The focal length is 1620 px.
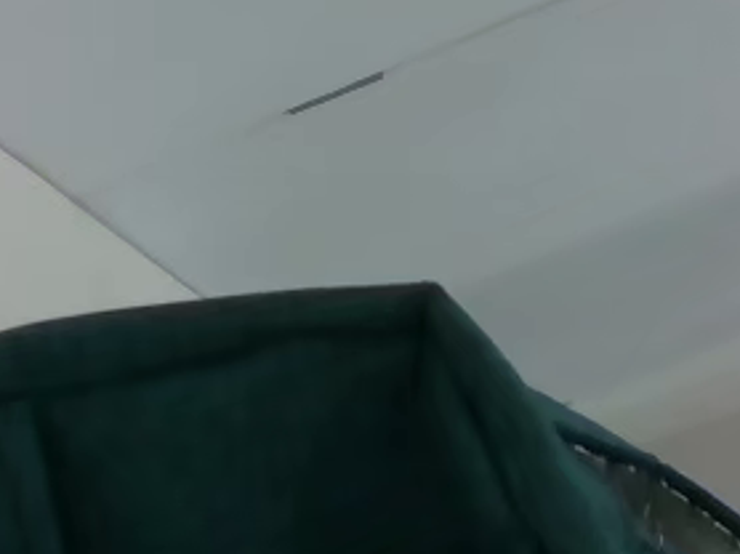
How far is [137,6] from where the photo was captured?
558 millimetres

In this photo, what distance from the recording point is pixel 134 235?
75.1 cm

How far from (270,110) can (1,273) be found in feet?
0.45

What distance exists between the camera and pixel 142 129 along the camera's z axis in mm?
648

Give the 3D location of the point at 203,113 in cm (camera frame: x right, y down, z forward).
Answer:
(-6.7, -6.6, 64.9)

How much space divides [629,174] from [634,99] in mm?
97

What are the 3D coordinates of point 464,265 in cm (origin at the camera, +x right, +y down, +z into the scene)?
(5.3, -0.7, 90.4)

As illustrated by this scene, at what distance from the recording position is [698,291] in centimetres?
107.4

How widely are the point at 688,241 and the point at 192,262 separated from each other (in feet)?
1.06

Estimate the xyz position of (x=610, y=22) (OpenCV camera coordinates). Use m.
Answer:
(0.098, -0.104, 0.667)

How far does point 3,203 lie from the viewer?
0.61 m

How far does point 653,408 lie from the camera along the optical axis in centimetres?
137.1

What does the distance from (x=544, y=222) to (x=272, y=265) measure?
152mm

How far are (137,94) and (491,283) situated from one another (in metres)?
0.37

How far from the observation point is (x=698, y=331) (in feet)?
3.84

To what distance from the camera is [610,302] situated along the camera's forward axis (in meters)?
1.04

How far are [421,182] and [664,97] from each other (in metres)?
0.12

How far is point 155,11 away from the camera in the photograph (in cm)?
56.5
